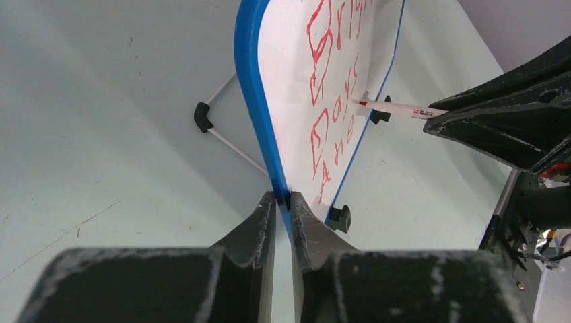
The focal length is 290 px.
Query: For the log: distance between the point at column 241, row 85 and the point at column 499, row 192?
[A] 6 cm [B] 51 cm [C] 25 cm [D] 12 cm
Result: [B] 51 cm
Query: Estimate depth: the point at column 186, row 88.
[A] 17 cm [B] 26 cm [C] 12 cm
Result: [B] 26 cm
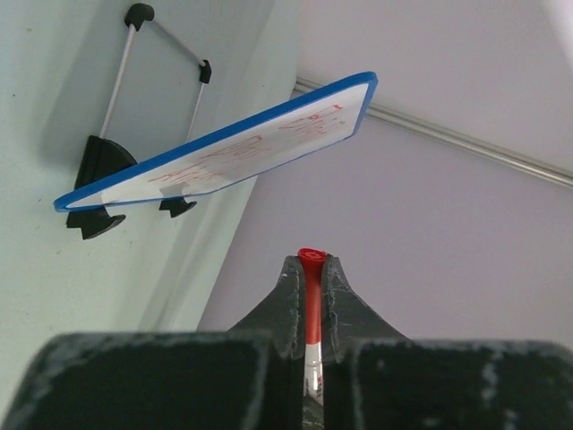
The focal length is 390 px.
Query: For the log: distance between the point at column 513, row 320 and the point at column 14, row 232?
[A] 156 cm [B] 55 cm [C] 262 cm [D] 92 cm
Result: [D] 92 cm
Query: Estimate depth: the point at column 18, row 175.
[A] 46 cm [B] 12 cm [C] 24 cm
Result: [C] 24 cm
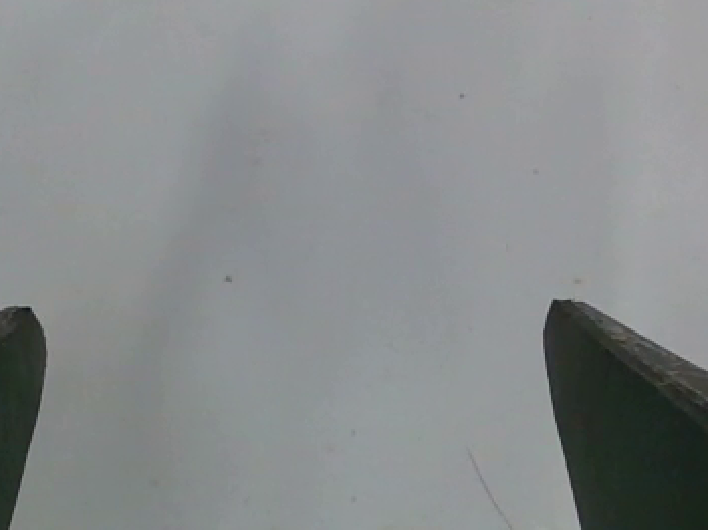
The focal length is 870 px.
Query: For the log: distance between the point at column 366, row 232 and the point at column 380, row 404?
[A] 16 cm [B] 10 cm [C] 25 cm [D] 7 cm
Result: [D] 7 cm
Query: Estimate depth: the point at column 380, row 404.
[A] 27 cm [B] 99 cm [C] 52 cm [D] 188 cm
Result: [A] 27 cm
